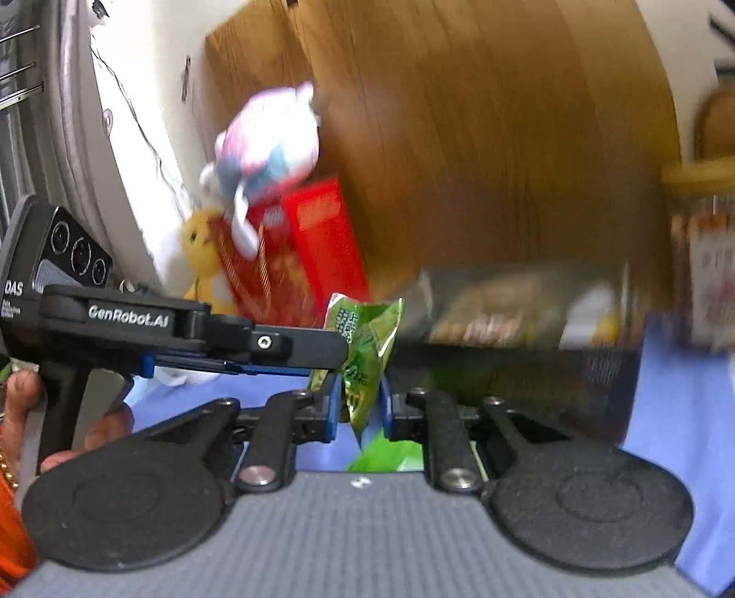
Q1. Which sits closer to the camera, the spot at pixel column 558, row 242 or the spot at pixel column 319, row 110, in this frame?
A1. spot at pixel column 558, row 242

Q2. From where this photo was taken, how far away is the spot at pixel column 503, row 59 (inches)?
A2. 10.1

Q3. Checking: how far is the spot at pixel column 268, row 19 from my camera right now (inches)?
A3. 14.8

Q4. How far into the scene is the spot at pixel column 205, row 105, counting from the camera (inches)?
A4. 21.2

Q5. camera to the spot at pixel column 319, row 202 distance pls
Give it in inches.
A5. 15.9

Q6. What is the distance between the camera and the spot at pixel column 348, row 83 (inches)?
A6. 14.8

